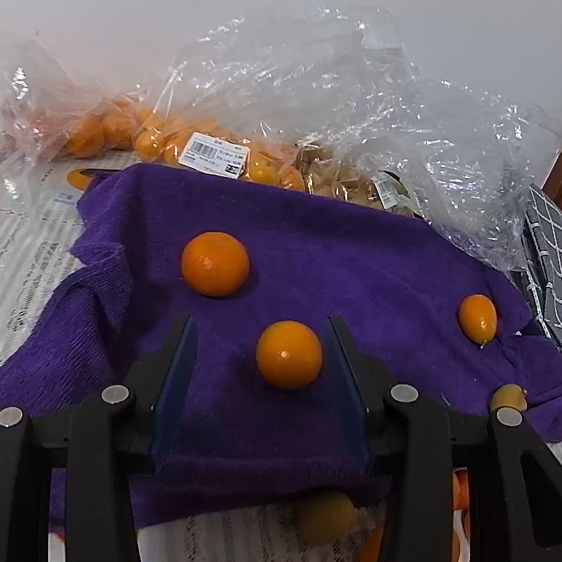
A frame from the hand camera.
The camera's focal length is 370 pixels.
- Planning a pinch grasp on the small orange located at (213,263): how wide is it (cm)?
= 3.9
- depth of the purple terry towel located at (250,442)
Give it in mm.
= 146
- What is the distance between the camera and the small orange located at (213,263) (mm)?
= 203
